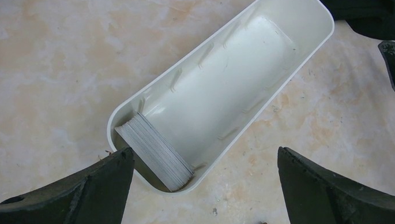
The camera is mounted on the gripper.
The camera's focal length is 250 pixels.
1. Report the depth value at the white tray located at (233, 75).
36.5 cm
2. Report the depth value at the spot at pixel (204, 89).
34.5 cm
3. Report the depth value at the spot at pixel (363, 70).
44.6 cm
